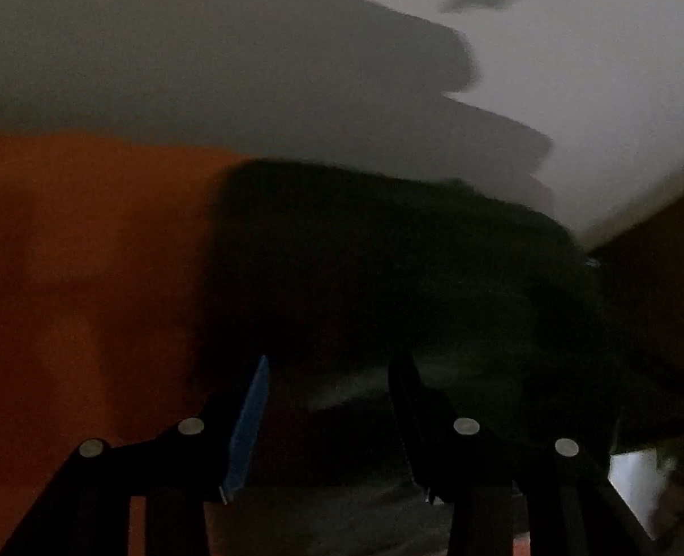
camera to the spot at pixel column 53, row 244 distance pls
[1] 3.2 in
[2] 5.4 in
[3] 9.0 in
[3] 9.0 in

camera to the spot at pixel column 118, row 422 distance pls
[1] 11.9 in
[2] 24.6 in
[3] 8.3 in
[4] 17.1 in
[3] 8.3 in

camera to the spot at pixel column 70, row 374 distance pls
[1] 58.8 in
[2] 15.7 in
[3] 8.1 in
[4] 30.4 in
[3] 8.1 in

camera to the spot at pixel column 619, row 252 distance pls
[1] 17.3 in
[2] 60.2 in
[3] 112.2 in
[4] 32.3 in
[4] 32.3 in

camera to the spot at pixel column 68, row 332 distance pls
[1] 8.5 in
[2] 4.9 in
[1] 8.5 in

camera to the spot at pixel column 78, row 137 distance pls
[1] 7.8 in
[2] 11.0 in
[2] 11.0 in

